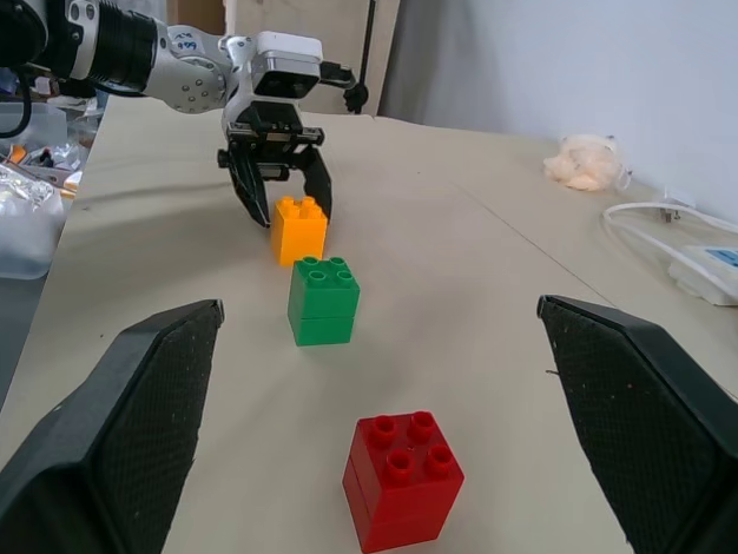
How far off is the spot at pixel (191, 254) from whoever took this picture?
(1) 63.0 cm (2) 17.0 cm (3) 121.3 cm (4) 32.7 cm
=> (4)
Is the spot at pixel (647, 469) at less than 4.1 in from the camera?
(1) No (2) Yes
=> (2)
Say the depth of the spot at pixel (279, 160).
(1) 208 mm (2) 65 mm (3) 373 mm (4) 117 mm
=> (3)
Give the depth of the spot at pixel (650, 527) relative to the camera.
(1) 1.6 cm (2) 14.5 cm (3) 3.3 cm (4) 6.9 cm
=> (4)
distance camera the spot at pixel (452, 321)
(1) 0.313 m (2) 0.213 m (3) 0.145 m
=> (1)
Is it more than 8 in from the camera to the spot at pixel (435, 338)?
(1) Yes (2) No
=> (1)
